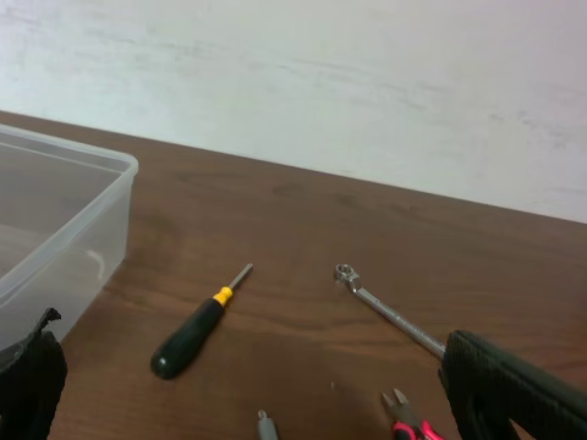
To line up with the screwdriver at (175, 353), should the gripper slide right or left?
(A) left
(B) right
(A) left
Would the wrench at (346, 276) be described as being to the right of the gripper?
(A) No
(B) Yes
(B) Yes
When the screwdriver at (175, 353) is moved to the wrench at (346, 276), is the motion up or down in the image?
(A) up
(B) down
(A) up
